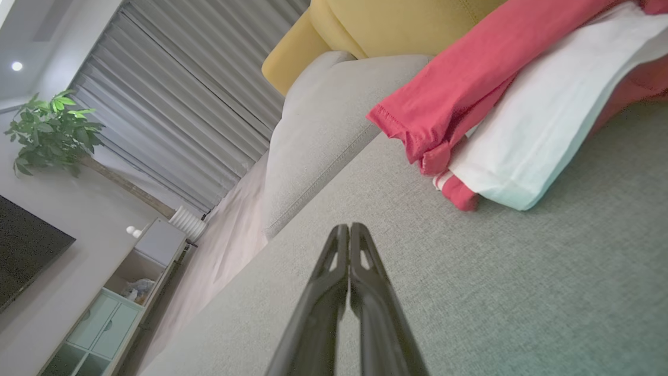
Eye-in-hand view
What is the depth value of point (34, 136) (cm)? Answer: 258.8 cm
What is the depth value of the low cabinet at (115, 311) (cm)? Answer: 198.8 cm
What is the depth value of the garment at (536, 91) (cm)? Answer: 16.4 cm
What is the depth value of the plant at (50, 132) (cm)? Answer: 263.4 cm
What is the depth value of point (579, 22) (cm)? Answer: 16.2 cm
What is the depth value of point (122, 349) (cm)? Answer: 183.6 cm
